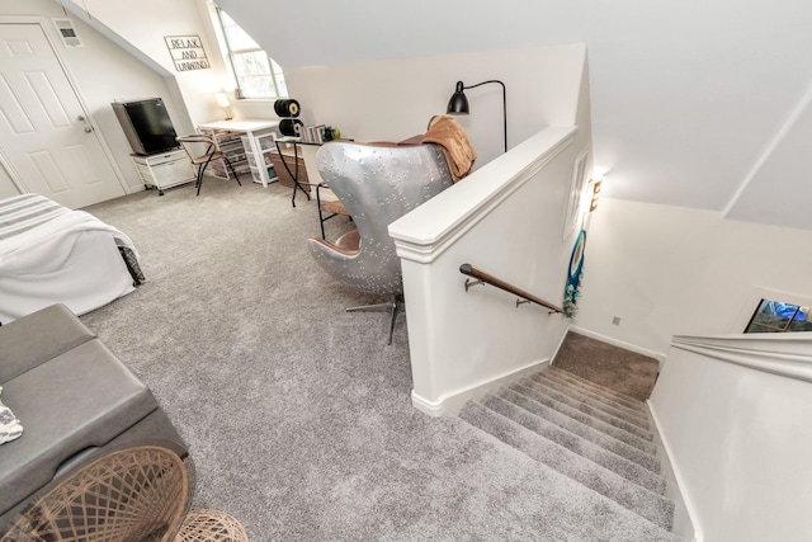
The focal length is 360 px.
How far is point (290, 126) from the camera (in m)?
4.04
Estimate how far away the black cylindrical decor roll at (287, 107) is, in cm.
392.6
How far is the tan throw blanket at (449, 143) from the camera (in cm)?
175.1
